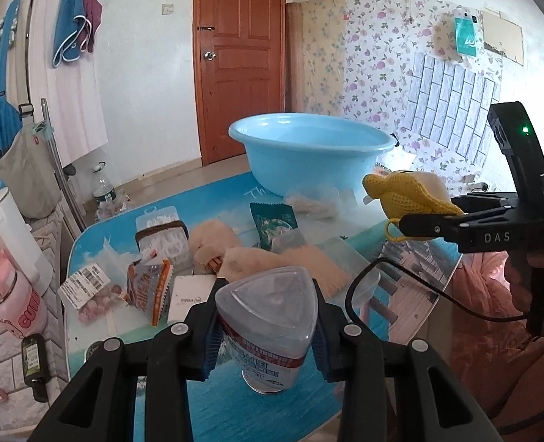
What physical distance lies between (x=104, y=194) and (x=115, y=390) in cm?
153.3

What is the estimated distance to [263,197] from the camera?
0.340 metres

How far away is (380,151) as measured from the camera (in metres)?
0.252

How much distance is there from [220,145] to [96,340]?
184.3cm

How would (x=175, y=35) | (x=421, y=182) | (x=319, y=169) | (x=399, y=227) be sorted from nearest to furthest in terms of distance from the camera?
(x=421, y=182)
(x=399, y=227)
(x=319, y=169)
(x=175, y=35)

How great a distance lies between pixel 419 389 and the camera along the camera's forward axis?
4.0cm

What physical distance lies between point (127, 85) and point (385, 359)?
1.667 metres

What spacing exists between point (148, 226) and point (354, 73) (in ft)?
6.100

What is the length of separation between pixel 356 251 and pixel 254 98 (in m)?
1.904

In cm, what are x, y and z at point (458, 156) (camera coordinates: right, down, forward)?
(124.7, -43.1, 114.1)

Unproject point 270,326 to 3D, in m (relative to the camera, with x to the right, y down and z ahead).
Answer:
(0.000, 0.036, 0.074)

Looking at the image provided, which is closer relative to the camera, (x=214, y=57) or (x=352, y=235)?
(x=352, y=235)

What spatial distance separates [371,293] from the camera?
0.195 m

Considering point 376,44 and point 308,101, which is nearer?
point 376,44

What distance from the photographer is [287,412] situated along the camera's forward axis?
0.371ft

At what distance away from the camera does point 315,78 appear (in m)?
1.740

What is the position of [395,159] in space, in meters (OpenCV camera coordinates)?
(0.807, -0.403, 1.328)

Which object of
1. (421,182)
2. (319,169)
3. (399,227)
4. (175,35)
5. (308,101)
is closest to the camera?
(421,182)

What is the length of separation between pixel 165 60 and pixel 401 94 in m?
1.625

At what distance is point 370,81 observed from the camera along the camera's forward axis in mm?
1400

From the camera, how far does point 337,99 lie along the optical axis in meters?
1.690

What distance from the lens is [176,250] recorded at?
215mm

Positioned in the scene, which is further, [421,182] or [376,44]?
[376,44]
